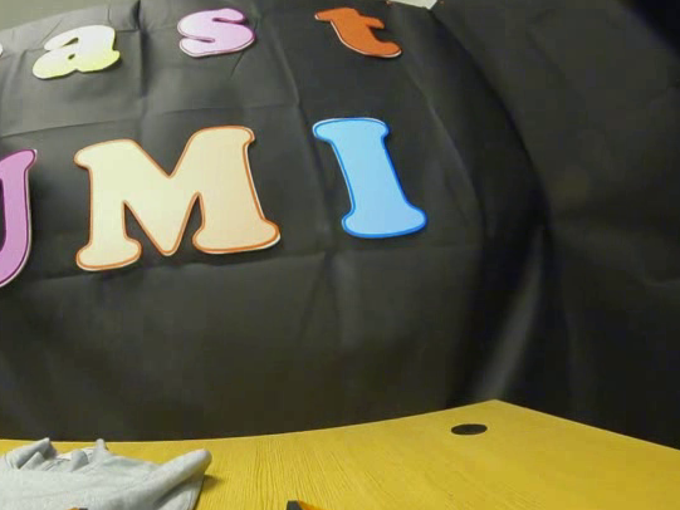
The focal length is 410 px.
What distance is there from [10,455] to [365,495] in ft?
1.601

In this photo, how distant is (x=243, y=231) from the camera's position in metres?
0.700

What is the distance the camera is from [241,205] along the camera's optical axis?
2.346 feet

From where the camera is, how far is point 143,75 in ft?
2.593

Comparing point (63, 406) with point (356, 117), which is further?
point (356, 117)

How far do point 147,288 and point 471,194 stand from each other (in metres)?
0.673

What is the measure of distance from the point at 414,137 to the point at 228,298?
1.784 ft

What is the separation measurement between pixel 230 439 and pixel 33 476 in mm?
337

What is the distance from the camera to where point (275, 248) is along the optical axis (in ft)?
2.310

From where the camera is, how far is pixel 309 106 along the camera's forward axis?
0.815 metres

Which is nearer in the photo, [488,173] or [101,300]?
[101,300]

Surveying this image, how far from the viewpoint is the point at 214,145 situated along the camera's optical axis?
2.452 feet

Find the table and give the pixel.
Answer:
[510, 498]

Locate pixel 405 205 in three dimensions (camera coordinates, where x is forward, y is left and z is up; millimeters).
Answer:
(770, -131, 109)

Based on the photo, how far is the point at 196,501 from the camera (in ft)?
1.039

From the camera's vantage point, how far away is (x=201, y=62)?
0.825 m

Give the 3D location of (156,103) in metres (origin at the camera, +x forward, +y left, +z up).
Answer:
(0.768, 0.359, 0.398)

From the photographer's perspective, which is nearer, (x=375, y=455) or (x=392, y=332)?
(x=375, y=455)
